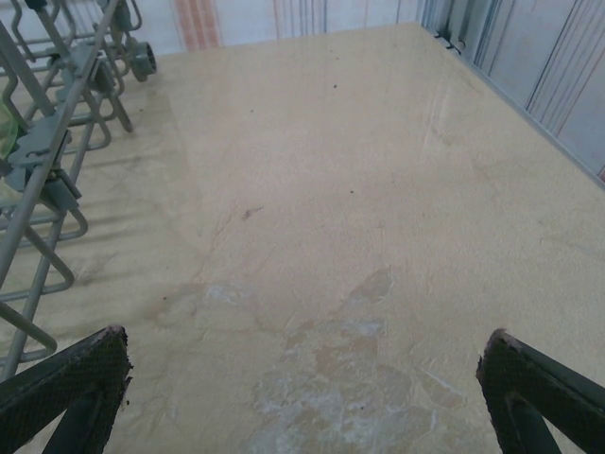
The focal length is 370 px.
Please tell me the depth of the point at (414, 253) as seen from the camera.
Approx. 20.2cm.

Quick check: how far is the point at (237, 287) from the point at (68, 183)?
Approx. 9.0cm.

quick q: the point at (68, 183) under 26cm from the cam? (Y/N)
Y.

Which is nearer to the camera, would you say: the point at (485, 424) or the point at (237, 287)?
The point at (485, 424).

